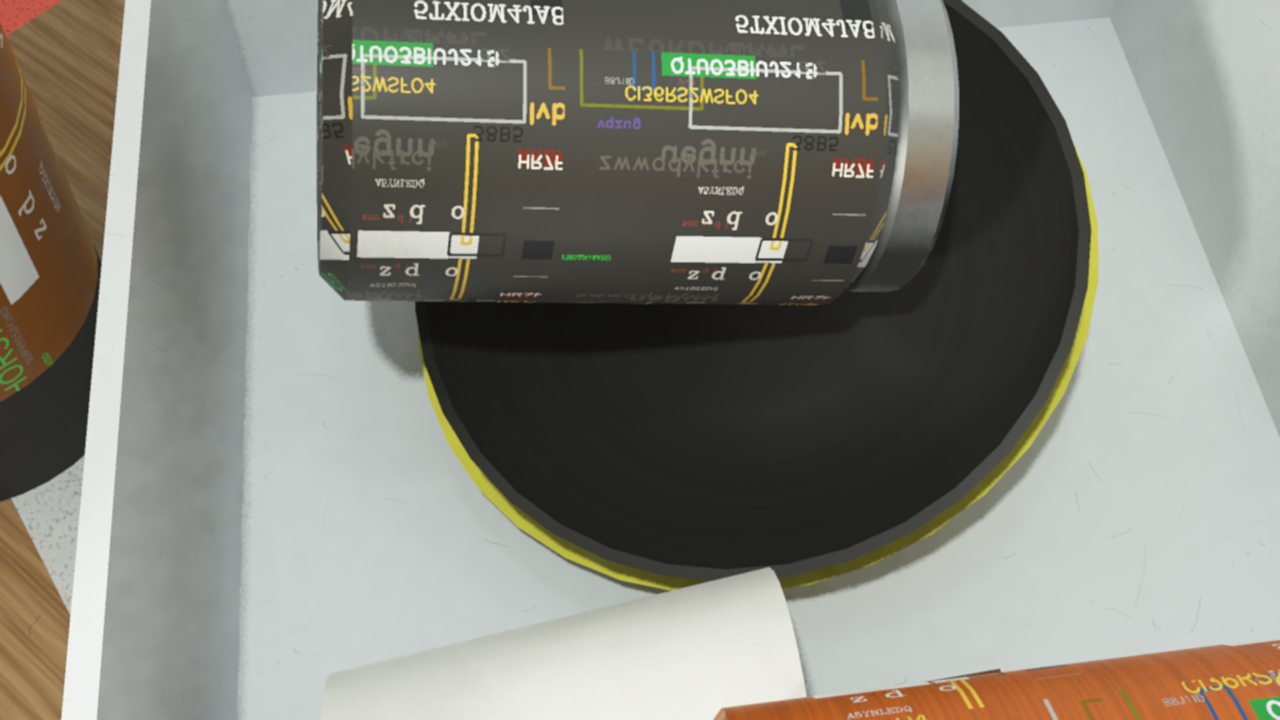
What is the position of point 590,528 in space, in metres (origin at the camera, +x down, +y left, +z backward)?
(0.042, 0.012, -0.428)

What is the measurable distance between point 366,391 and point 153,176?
11.1cm

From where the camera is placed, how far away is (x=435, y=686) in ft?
1.175

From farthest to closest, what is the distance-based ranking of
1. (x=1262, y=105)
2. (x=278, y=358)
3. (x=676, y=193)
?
(x=278, y=358) > (x=1262, y=105) > (x=676, y=193)

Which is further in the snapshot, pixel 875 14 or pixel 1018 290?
pixel 1018 290

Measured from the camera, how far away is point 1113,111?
1.808 ft

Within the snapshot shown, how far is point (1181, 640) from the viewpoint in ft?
1.445

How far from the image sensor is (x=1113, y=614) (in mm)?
445

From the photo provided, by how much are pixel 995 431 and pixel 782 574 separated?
63 mm

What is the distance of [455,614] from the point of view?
44.8cm

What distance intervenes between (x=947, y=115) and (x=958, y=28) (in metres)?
0.066

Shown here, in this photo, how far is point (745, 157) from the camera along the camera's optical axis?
0.381 m

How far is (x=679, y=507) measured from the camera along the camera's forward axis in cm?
44.2

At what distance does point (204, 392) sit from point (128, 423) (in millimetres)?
82

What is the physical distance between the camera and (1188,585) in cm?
45.0

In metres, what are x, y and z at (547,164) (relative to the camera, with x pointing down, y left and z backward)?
(-0.043, 0.020, -0.373)

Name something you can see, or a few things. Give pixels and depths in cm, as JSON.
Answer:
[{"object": "jar", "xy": [631, 148], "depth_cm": 37.6}]

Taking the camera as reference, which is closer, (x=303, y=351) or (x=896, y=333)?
(x=896, y=333)
